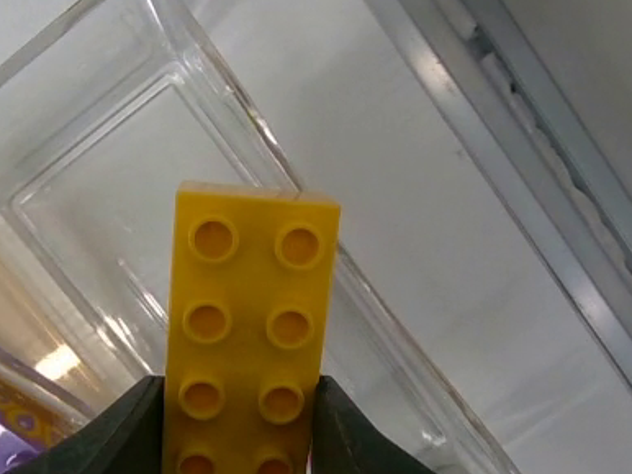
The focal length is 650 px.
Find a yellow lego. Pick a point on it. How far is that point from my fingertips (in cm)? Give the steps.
Where the fingertips would meet: at (236, 391), depth ≈ 14.9 cm
Yellow lego: at (252, 263), depth ≈ 12.4 cm
Forward = object depth − fingertip depth = 12.4 − 14.9 = -2.5 cm
Right of the fingertips ≈ 0.4 cm
Down from the fingertips ≈ -2.8 cm
Total distance = √(forward² + right² + down²) = √((-2.5)² + 0.4² + (-2.8)²) = 3.8 cm
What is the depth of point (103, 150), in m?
0.189
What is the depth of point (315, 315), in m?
0.128
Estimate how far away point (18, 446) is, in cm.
18.2
